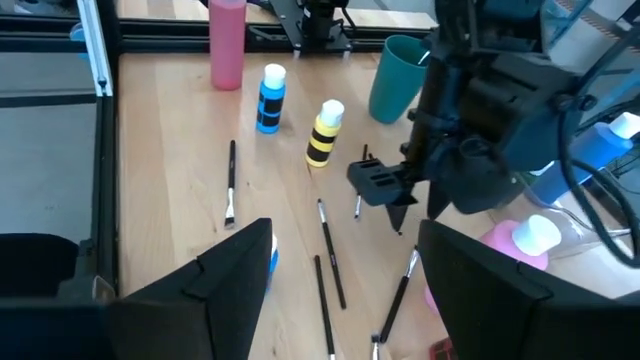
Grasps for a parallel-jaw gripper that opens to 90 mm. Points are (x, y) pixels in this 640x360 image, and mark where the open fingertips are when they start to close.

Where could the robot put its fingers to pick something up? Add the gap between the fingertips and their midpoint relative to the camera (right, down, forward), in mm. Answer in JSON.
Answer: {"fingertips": [[307, 119], [346, 132]], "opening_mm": 53, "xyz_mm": [11, -66, 414]}

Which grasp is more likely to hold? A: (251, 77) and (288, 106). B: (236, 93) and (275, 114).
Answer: A

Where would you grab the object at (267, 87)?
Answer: [[256, 79], [288, 101]]

